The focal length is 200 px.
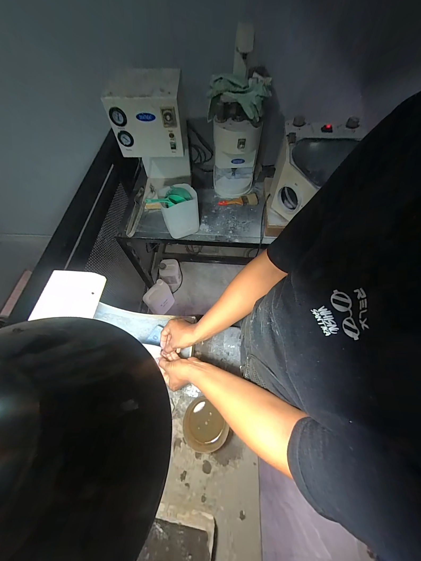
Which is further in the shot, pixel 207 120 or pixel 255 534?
pixel 207 120

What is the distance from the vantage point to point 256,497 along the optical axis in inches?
19.56

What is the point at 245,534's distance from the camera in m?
0.465

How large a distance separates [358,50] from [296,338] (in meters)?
1.190

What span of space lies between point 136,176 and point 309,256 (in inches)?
42.66

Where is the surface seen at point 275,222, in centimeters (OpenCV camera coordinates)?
(28.2, -25.2, 85.7)

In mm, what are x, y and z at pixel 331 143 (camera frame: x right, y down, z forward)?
(415, -472, 679)

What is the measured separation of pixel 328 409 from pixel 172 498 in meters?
0.534

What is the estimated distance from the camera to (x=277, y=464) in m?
0.291

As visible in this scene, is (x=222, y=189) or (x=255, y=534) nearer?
(x=255, y=534)

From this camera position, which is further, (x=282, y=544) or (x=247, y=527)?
(x=282, y=544)

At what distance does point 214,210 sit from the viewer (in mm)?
990

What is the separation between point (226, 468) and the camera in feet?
1.725

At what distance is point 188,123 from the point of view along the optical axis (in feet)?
2.977

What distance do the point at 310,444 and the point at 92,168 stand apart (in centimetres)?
135.5

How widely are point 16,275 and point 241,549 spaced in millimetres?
2375

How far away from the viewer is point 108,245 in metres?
1.279

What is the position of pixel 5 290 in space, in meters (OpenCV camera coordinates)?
(-1.867, 0.088, 1.796)

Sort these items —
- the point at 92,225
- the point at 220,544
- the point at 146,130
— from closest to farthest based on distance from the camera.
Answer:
the point at 220,544, the point at 146,130, the point at 92,225

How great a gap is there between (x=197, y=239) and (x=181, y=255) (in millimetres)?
649

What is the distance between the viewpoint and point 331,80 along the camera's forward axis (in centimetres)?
86.1

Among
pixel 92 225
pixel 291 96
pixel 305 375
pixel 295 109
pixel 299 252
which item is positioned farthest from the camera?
pixel 92 225

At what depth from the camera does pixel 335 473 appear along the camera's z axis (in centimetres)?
22.0
